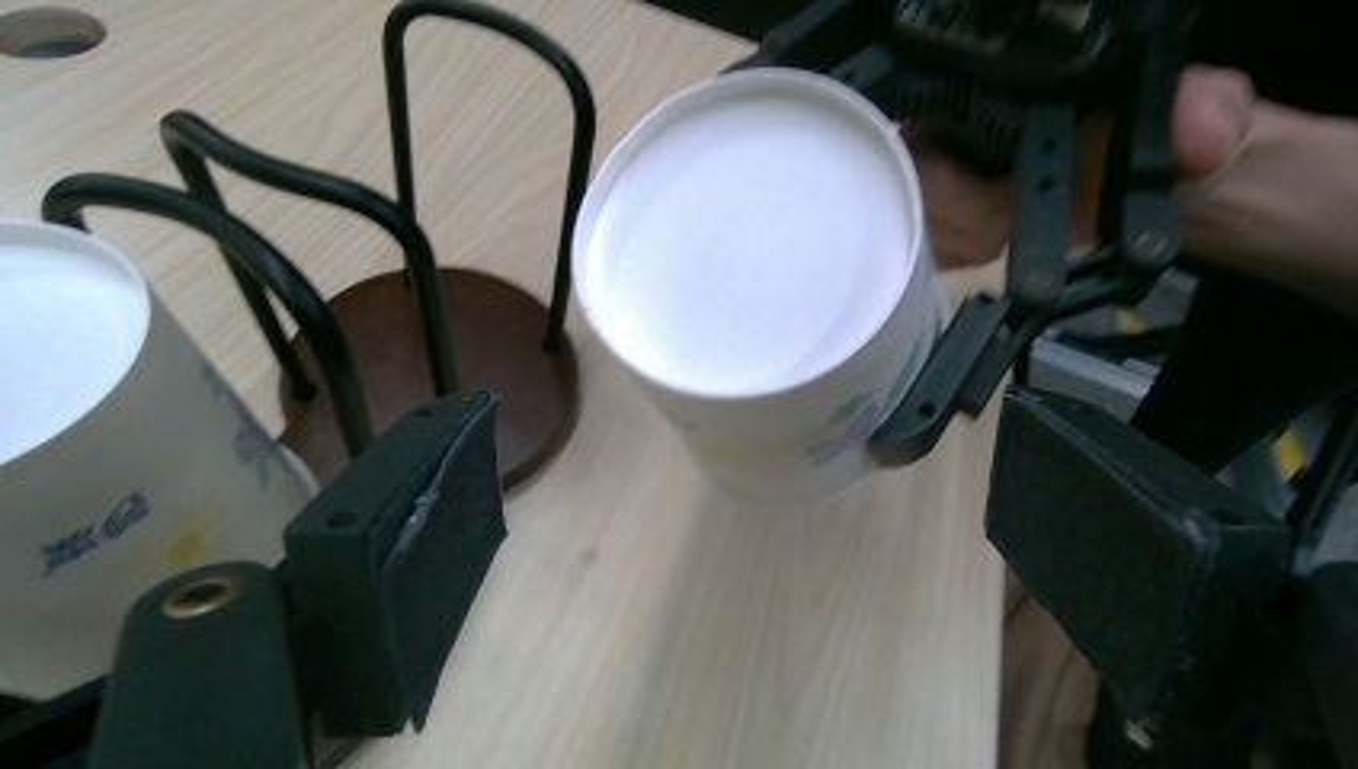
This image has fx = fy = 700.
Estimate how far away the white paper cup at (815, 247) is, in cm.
10.0
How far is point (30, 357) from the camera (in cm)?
10.3
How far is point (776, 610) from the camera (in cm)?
24.3
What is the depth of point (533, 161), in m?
0.363
